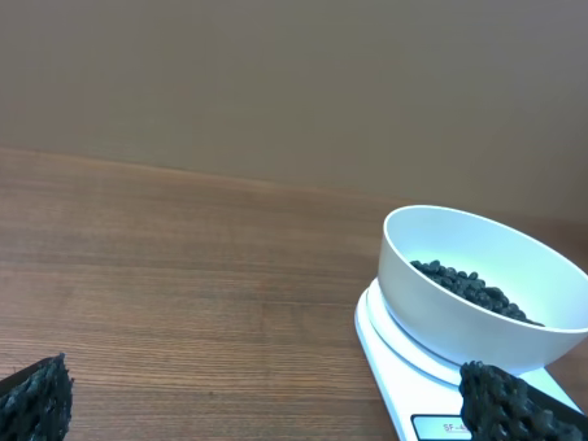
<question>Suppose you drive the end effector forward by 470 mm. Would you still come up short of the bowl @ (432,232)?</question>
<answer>No.</answer>
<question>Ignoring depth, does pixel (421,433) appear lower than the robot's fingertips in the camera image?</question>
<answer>Yes.</answer>
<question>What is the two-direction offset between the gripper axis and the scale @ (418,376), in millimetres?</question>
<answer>Right 104 mm, down 156 mm.</answer>
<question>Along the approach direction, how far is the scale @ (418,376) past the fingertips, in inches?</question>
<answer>About 6.3 in.</answer>
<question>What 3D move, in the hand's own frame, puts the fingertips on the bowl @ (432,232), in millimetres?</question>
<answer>Right 148 mm, down 102 mm, forward 288 mm.</answer>
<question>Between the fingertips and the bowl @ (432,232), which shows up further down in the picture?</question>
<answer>The fingertips.</answer>
